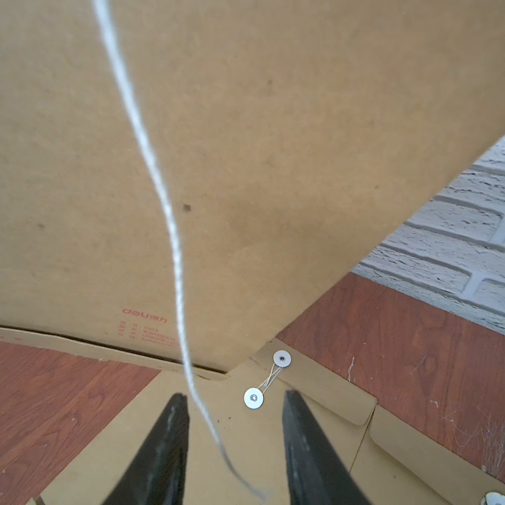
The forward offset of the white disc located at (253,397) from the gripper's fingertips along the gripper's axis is 17 cm.
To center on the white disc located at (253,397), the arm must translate right.
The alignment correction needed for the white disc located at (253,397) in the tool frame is 2 cm right and 22 cm down.
